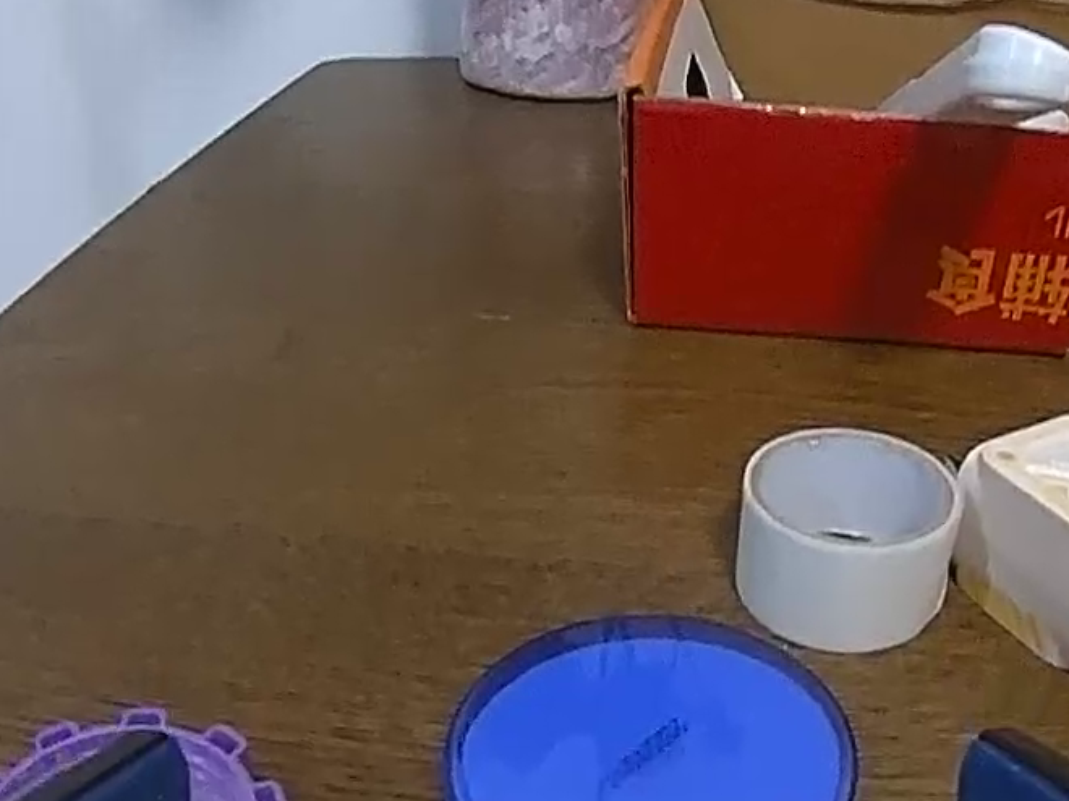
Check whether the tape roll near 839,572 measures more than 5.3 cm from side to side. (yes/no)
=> no
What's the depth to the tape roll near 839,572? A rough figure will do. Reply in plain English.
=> About 22 cm from the camera.
